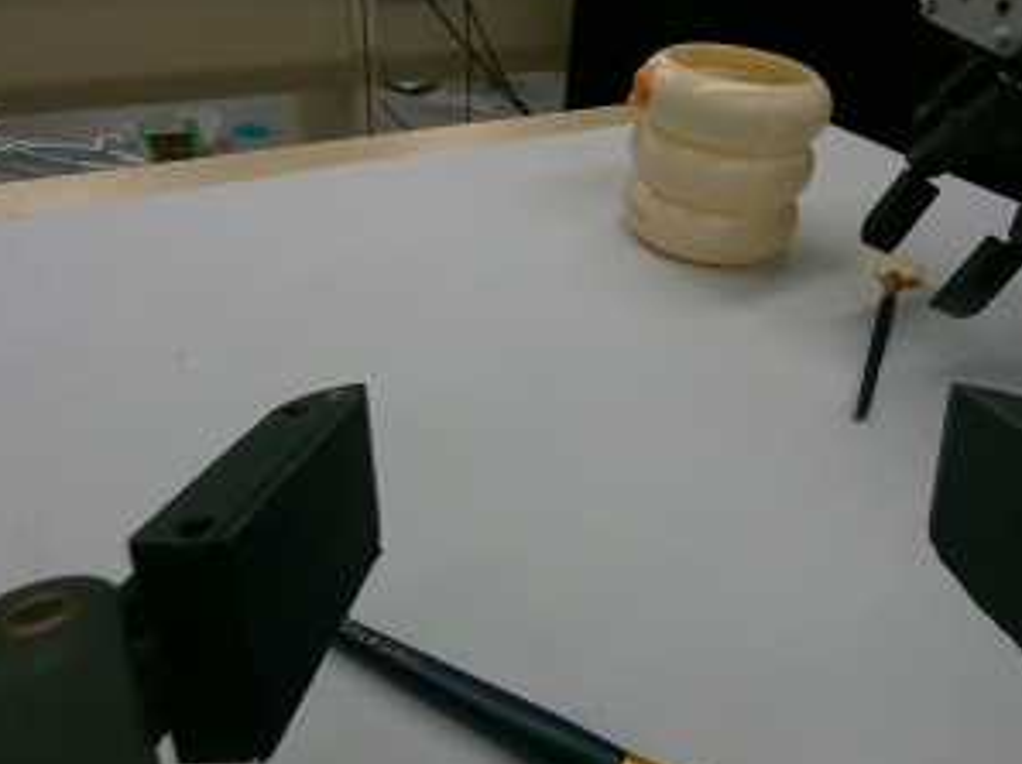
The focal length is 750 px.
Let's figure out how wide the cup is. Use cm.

Around 9.6cm across.

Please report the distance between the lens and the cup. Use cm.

Depth: 37.0cm.

